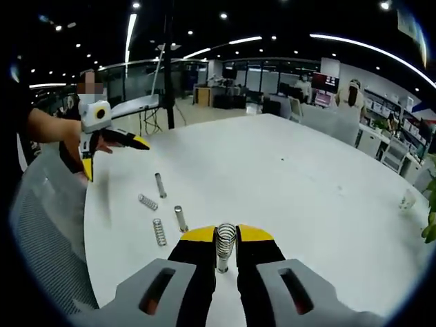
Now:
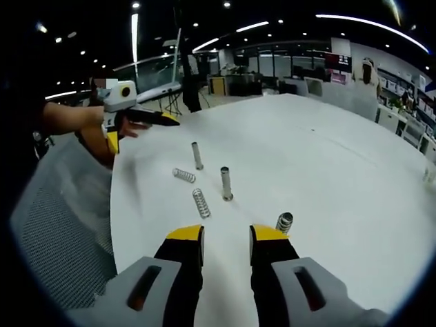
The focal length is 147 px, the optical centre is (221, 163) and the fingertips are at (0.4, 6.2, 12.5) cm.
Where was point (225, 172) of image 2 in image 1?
[179, 210]
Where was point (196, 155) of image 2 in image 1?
[159, 185]
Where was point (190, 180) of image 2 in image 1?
[152, 207]
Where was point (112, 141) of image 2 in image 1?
[86, 169]
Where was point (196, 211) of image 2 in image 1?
[154, 239]
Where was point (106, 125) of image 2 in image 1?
[82, 149]
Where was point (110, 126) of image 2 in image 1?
[85, 151]
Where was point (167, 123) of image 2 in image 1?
[138, 146]
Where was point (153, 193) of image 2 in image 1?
[121, 215]
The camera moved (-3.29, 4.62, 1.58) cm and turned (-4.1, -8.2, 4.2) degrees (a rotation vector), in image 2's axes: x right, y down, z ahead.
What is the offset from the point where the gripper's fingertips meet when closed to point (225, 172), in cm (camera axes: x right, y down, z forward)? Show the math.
Same point in image 1: (179, 210)
Lens distortion: too large to triangulate
Estimated depth ≈ 19.3 cm
Right of the camera = (x - centre x) · depth / focal length = (225 - 221) · 19.3 / 147 = 0.5 cm
Down from the camera = (y - centre y) · depth / focal length = (172 - 163) · 19.3 / 147 = 1.2 cm
From the fingertips = (right, down, depth) - fingertips = (0.5, 1.2, 19.3) - (0.4, 6.2, 12.5) = (0.1, -5.0, 6.8) cm
Between the fingers? no
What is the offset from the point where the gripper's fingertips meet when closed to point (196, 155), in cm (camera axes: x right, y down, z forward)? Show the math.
Same point in image 1: (159, 185)
Lens distortion: too large to triangulate
Estimated depth ≈ 27.8 cm
Right of the camera ≈ -4.9 cm
Down from the camera ≈ -1.6 cm
From the fingertips = (right, down, depth) - fingertips = (-4.9, -1.6, 27.8) - (0.4, 6.2, 12.5) = (-5.3, -7.8, 15.3) cm
Between the fingers? no
